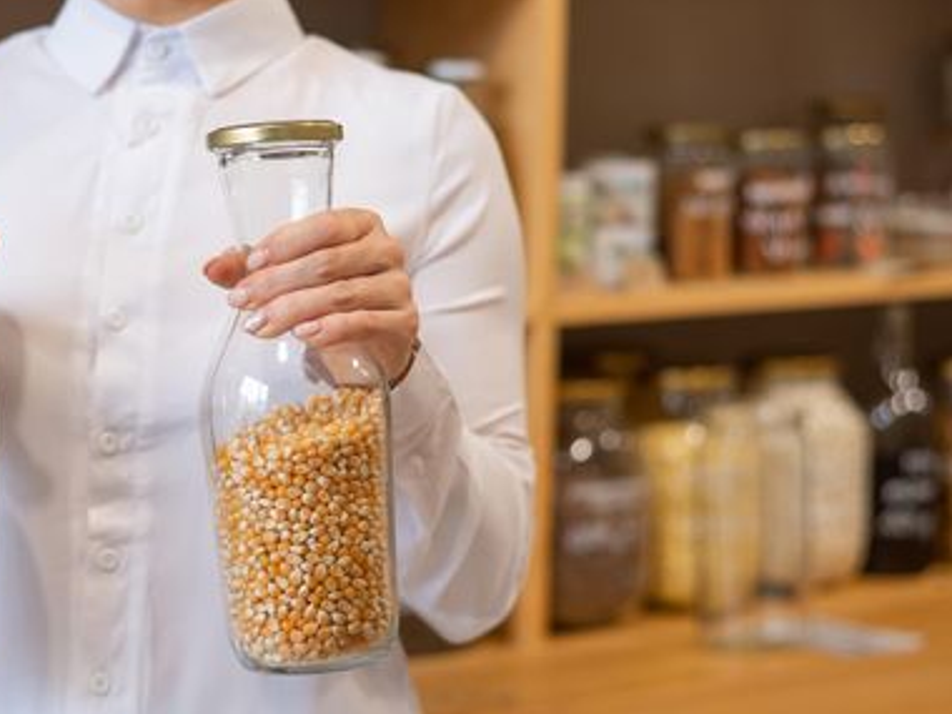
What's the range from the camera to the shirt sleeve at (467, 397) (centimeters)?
Approximately 169.5 cm
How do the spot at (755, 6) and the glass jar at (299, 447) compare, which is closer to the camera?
The glass jar at (299, 447)
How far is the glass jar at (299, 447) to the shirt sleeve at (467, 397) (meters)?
Approximately 0.189 m
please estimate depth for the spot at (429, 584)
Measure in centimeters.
Approximately 169.1 cm
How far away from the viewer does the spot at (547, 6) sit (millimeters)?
Approximately 2459 mm
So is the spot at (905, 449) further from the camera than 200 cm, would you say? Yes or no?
Yes
